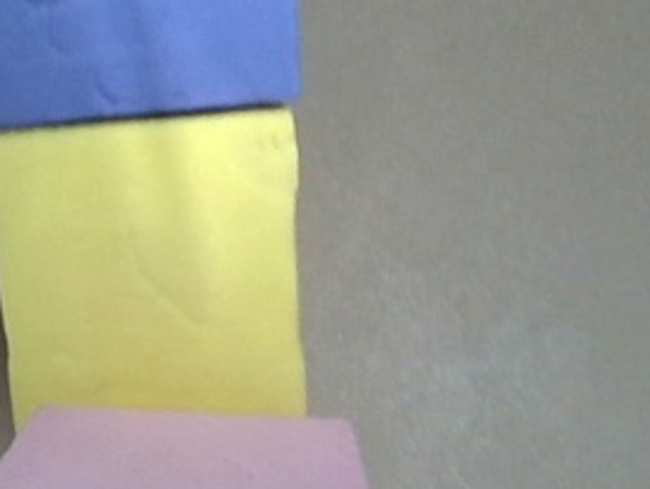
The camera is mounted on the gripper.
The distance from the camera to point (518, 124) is 238 mm.
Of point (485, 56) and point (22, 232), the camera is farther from point (485, 56).
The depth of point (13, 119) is 168 mm.
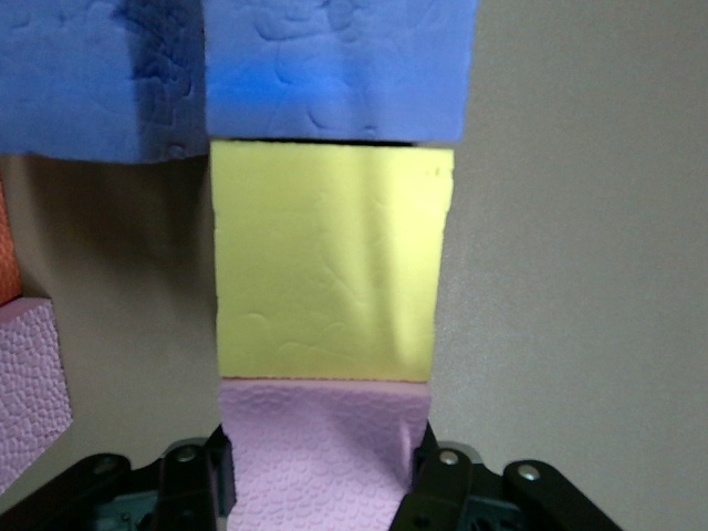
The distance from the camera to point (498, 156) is 161 mm.
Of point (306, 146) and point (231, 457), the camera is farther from point (231, 457).
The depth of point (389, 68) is 97 mm.
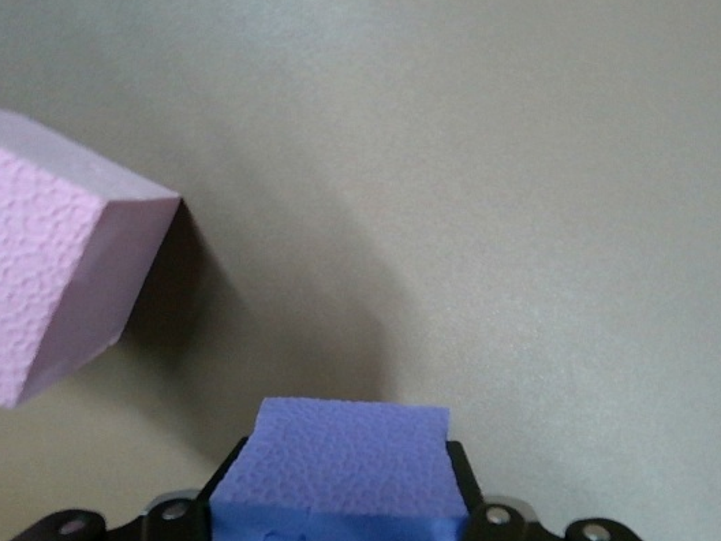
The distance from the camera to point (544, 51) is 182 mm.
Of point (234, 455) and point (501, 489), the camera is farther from point (501, 489).
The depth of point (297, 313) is 196 mm.
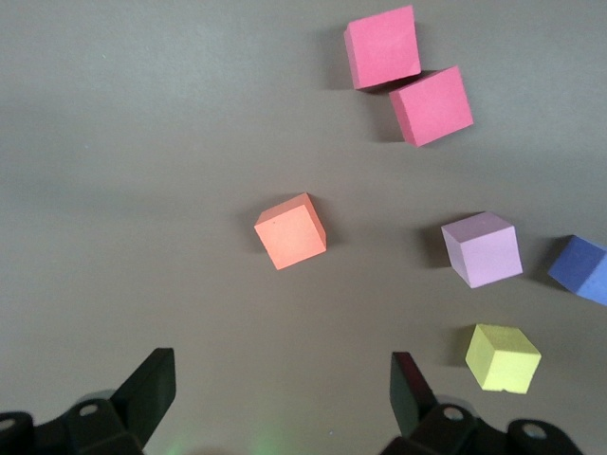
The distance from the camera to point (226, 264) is 491 mm.
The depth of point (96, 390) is 567 mm.
